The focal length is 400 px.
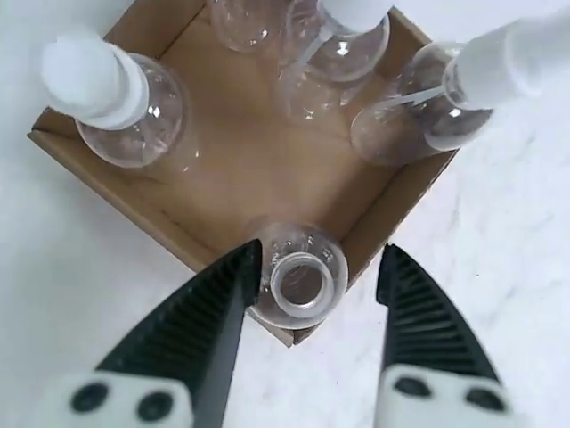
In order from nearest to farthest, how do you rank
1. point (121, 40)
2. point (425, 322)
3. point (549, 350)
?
point (425, 322)
point (121, 40)
point (549, 350)

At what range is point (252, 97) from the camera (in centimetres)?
25.0

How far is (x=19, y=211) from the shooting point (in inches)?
9.35

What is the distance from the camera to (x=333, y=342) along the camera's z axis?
25.3 centimetres

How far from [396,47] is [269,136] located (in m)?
0.09

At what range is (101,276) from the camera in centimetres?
24.1

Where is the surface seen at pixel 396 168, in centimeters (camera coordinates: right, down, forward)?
(6.6, -2.9, 25.6)

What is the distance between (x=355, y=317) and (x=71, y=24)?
0.25 meters

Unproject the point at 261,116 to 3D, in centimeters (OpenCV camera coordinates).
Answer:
(-1.9, -6.1, 25.0)

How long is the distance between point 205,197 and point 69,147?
0.08 meters

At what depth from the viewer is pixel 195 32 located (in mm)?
250

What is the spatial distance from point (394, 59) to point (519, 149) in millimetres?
107

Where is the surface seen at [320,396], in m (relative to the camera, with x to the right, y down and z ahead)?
(0.017, 0.113, 0.251)

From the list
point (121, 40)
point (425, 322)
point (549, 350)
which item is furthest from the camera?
point (549, 350)

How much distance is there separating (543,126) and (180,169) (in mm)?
240

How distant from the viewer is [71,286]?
0.785 ft

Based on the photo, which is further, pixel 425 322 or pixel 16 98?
pixel 16 98

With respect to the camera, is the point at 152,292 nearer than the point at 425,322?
No

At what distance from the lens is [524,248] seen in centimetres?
26.4

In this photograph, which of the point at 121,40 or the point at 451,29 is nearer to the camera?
the point at 121,40

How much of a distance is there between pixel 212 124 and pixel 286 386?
16.8 cm

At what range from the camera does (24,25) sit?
241mm

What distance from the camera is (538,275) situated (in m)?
0.27
